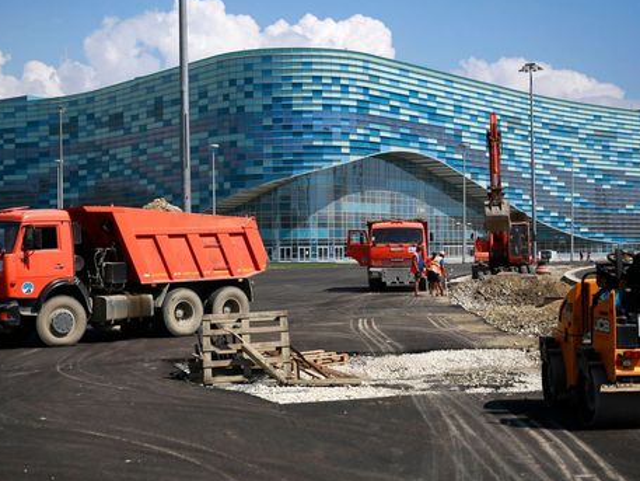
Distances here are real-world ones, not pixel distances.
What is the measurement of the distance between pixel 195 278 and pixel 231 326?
261 inches

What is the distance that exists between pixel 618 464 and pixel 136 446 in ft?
15.3

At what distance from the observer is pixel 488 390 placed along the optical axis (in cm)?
1133

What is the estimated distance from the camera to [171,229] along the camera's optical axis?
1939cm

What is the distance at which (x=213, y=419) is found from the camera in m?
9.78

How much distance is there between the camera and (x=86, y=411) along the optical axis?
34.3 ft

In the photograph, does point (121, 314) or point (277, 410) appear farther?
point (121, 314)

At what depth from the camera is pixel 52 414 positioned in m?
10.3

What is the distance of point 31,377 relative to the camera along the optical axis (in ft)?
43.8

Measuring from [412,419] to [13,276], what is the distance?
10.6 m

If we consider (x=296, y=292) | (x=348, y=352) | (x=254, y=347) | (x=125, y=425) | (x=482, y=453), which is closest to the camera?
(x=482, y=453)

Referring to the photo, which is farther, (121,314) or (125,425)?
(121,314)

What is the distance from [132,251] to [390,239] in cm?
1758

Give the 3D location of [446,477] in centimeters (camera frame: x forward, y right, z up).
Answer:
(712, 108, -203)

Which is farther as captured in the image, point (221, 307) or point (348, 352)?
point (221, 307)

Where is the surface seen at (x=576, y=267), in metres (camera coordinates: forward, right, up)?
(60.25, 18.79, -1.95)

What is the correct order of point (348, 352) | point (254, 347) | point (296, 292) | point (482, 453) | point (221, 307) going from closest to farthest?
point (482, 453), point (254, 347), point (348, 352), point (221, 307), point (296, 292)

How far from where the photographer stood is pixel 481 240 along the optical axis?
45395 millimetres

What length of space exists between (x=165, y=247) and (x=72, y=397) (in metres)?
7.86

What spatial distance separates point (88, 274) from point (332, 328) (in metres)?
5.85

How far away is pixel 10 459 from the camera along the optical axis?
8138mm

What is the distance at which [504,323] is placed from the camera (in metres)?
21.1

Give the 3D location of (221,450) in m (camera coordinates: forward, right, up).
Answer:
(8.23, -0.96, -2.07)
